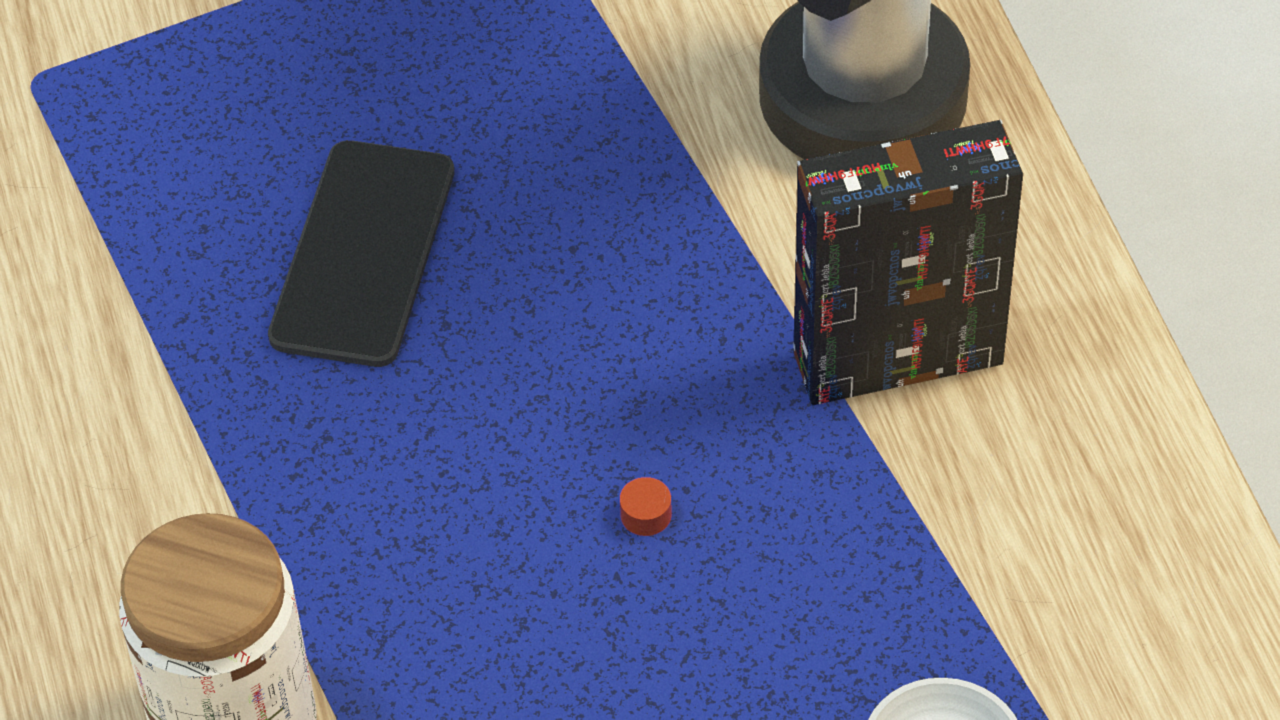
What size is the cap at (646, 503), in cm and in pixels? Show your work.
True size ≈ 2.9 cm
Endpoints: (646, 477), (646, 535)
Size in the image = 535 - 477 = 58 px
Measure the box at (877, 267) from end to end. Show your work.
True size ≈ 11.2 cm
Endpoints: (795, 285), (1016, 239)
Size in the image = √((1016 - 795)² + (285 - 239)²) = 226 px
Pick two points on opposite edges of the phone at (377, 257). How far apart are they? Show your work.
True size ≈ 7.1 cm
Endpoints: (301, 234), (423, 272)
Size in the image = √((423 - 301)² + (272 - 234)²) = 128 px
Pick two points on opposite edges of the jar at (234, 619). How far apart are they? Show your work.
True size ≈ 7.7 cm
Endpoints: (126, 641), (296, 608)
Size in the image = √((296 - 126)² + (641 - 608)²) = 173 px
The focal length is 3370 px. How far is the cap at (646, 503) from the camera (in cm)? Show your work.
Distance = focal length · true size / size in the image = 3370 · 2.9 / 58 = 168.5 cm
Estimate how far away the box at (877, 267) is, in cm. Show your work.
Distance = focal length · true size / size in the image = 3370 · 11.2 / 226 = 167.0 cm
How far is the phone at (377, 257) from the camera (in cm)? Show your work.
Distance = focal length · true size / size in the image = 3370 · 7.1 / 128 = 186.9 cm
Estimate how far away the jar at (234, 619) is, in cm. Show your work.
Distance = focal length · true size / size in the image = 3370 · 7.7 / 173 = 150.0 cm
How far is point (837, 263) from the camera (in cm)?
163.4
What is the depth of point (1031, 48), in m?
2.719
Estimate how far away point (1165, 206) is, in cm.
261.7
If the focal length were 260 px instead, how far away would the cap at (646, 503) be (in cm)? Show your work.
Distance = focal length · true size / size in the image = 260 · 2.9 / 58 = 13.0 cm
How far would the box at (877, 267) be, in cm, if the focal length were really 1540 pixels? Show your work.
Distance = focal length · true size / size in the image = 1540 · 11.2 / 226 = 76.3 cm
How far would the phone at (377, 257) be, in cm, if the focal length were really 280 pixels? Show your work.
Distance = focal length · true size / size in the image = 280 · 7.1 / 128 = 15.5 cm
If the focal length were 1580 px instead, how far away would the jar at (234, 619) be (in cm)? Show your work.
Distance = focal length · true size / size in the image = 1580 · 7.7 / 173 = 70.3 cm
